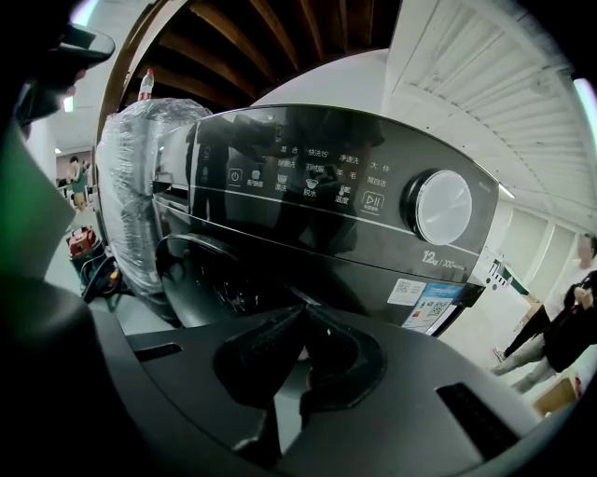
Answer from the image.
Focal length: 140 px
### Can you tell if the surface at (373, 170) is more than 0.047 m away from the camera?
Yes.

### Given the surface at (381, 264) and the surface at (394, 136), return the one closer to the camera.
The surface at (394, 136).

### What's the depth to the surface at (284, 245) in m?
0.134 m.

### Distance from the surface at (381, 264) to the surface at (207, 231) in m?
0.200 m.

